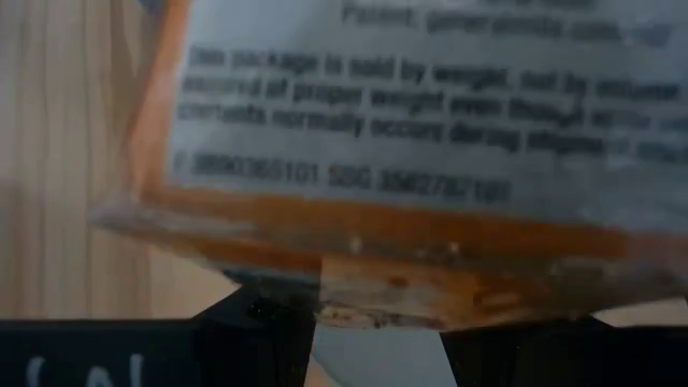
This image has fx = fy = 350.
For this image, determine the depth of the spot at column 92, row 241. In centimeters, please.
29.8

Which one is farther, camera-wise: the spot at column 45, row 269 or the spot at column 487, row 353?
spot at column 45, row 269

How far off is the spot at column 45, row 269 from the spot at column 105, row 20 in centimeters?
25.9

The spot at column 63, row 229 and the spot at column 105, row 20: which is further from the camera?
spot at column 105, row 20

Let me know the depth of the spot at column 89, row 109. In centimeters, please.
33.5

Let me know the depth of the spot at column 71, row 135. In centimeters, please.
32.6

